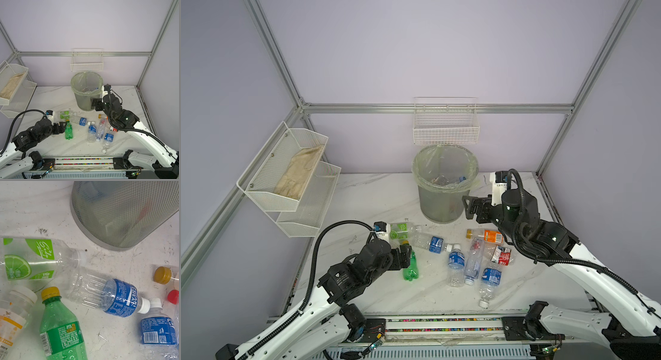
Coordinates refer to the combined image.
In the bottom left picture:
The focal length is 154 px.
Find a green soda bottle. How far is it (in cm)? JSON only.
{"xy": [65, 351], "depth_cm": 21.1}
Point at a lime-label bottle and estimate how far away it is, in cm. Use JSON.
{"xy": [27, 259], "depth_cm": 23.2}
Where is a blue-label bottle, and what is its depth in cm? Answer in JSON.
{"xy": [121, 299], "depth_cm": 27.3}
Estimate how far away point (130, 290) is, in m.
0.282
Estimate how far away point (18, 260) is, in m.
0.227
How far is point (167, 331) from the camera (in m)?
0.284
